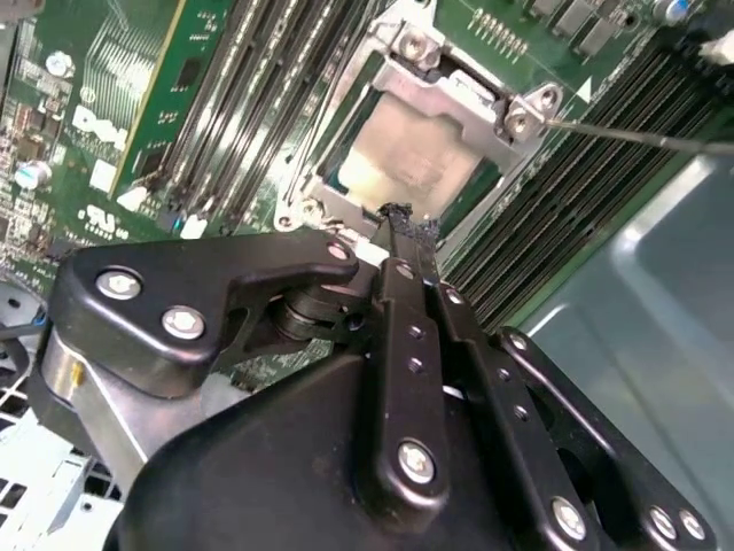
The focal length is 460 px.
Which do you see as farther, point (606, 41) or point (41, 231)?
point (41, 231)

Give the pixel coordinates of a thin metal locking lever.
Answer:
[642,134]

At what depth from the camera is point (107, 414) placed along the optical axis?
0.218 ft

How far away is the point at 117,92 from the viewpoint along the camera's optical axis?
15.9 centimetres

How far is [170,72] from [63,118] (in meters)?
0.063

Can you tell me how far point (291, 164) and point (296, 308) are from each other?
8.0 cm

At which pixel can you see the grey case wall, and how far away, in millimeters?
(642, 299), 166 millimeters

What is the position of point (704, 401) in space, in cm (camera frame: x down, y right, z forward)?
(3.7, 9.9, 13.2)

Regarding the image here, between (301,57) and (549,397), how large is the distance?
0.128 meters

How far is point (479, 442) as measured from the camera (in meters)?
0.082

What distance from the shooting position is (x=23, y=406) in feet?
0.750

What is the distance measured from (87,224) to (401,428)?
17.6 centimetres

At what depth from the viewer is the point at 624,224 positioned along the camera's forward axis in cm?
18.7

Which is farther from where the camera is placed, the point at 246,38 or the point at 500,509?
the point at 246,38

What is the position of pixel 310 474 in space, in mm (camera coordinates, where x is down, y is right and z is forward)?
(27, -7, 61)

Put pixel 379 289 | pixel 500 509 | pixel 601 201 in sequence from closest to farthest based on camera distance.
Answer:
1. pixel 500 509
2. pixel 379 289
3. pixel 601 201

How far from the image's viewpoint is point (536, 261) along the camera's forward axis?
7.65 inches

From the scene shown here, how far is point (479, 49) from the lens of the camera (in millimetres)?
152

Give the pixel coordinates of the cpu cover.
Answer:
(452,88)

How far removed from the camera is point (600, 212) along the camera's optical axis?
0.182 meters
